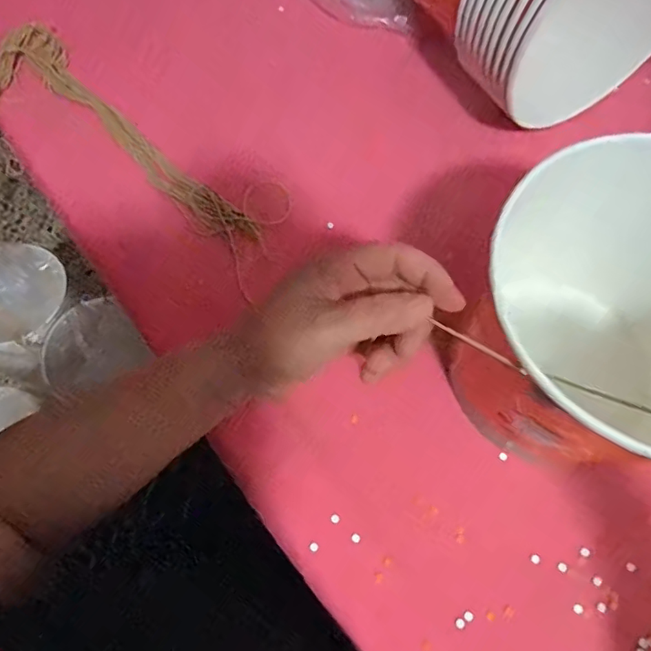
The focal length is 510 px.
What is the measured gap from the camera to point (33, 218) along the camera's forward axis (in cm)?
129.2

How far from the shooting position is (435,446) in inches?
13.65

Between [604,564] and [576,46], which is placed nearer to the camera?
[604,564]

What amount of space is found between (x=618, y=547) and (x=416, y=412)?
5.67 inches

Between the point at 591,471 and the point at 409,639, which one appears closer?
the point at 409,639

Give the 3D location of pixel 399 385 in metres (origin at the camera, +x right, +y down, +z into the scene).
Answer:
(0.051, 0.043, 0.360)

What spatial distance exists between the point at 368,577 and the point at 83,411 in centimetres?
20.5

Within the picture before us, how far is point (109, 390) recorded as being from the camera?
0.311 metres

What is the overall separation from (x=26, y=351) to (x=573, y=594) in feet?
2.305

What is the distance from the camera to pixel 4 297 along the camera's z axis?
2.273ft

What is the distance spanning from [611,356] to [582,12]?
11.80 inches

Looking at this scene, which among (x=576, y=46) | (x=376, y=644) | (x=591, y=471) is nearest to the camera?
(x=376, y=644)

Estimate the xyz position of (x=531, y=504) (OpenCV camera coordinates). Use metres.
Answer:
(0.130, 0.115, 0.332)

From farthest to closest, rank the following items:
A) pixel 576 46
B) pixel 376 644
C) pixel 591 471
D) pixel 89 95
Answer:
pixel 576 46 → pixel 89 95 → pixel 591 471 → pixel 376 644

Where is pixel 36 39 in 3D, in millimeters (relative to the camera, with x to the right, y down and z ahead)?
(-264, -261, 449)

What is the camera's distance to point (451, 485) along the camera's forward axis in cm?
33.7

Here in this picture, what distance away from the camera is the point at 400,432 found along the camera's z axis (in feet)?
1.144

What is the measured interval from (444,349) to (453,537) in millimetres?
125

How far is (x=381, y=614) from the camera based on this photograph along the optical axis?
304 millimetres

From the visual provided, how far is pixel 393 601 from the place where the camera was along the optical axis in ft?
1.007

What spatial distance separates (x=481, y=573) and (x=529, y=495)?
2.29 inches

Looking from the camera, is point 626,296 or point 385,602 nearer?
point 385,602

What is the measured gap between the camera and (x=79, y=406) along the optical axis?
0.996ft
